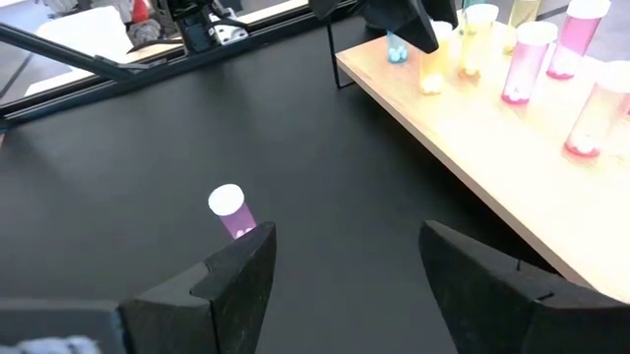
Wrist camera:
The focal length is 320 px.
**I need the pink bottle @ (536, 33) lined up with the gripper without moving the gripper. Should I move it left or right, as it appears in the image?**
left

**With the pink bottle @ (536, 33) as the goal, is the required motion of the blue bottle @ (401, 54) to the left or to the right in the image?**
right

